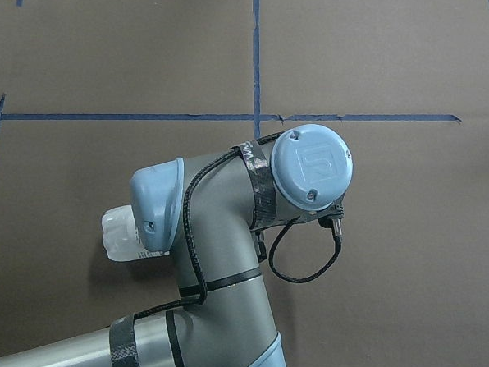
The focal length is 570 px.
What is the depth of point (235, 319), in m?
0.477
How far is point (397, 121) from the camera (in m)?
0.894
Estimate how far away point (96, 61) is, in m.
0.932
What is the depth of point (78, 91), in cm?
91.3
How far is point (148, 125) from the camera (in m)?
0.893
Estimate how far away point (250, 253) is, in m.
0.501
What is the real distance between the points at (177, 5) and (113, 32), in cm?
11.7
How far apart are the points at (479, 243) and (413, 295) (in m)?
0.127
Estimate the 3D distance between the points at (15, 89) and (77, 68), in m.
0.100
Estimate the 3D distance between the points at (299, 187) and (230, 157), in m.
0.067
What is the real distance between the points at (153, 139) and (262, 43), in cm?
24.1
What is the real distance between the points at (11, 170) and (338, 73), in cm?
52.7
